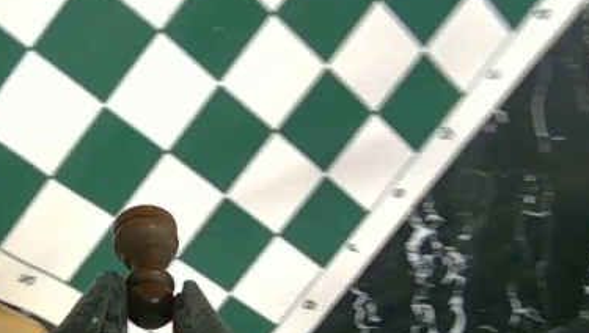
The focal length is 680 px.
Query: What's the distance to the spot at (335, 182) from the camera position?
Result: 341 millimeters.
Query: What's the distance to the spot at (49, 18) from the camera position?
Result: 251 millimeters.
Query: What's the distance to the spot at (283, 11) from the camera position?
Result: 298 millimeters.
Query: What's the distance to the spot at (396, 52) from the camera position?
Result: 333 millimeters.
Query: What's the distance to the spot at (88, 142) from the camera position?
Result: 273 millimeters.
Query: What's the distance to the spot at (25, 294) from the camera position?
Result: 279 millimeters.
